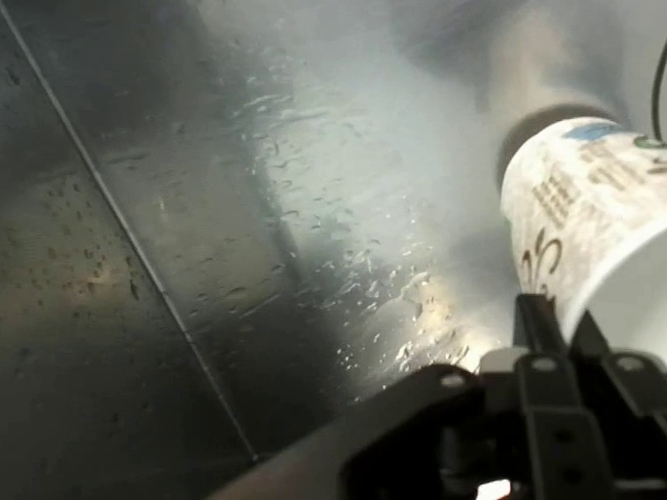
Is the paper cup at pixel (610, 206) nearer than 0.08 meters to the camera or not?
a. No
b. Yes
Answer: a. No
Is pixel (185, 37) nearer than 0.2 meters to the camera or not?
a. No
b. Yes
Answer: a. No
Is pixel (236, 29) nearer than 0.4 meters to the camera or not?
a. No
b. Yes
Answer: b. Yes
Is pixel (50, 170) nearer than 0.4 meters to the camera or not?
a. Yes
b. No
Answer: a. Yes
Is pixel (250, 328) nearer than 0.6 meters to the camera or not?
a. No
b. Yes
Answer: b. Yes
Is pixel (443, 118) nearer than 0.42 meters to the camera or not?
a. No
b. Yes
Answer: b. Yes
